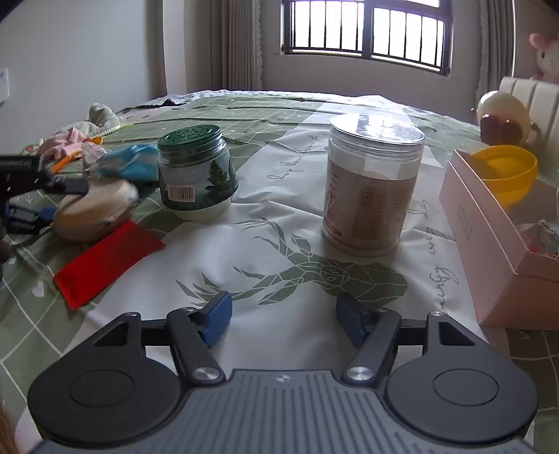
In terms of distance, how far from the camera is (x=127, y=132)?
58.4 centimetres

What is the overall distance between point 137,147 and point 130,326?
0.901 ft

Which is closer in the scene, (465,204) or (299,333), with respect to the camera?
(299,333)

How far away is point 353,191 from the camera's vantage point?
182mm

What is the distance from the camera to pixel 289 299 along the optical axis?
169mm

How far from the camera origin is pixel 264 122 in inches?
22.53

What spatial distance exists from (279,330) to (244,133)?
17.32 inches

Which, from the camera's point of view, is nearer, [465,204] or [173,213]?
[465,204]

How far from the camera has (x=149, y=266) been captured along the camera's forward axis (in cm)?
18.9

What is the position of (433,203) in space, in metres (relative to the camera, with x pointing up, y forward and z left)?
(0.039, 0.272, -0.178)

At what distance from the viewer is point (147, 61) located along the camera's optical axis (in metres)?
1.290

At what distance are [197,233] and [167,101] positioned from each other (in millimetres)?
1046

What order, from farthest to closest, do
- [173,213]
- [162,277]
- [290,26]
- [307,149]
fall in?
1. [290,26]
2. [307,149]
3. [173,213]
4. [162,277]

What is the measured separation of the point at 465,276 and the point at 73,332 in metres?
0.309

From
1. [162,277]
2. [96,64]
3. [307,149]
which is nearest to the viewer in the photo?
[162,277]

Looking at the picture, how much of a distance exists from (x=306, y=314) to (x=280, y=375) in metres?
0.106

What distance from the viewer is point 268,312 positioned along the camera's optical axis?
160 mm

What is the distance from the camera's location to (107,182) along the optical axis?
241 millimetres

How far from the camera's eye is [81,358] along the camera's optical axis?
4.9 cm

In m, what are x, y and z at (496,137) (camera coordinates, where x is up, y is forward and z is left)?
(0.321, 0.587, -0.696)

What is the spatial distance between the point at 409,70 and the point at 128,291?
223.4 centimetres

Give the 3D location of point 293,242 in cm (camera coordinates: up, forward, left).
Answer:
(-0.6, 22.1, -0.9)

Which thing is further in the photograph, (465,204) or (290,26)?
(290,26)
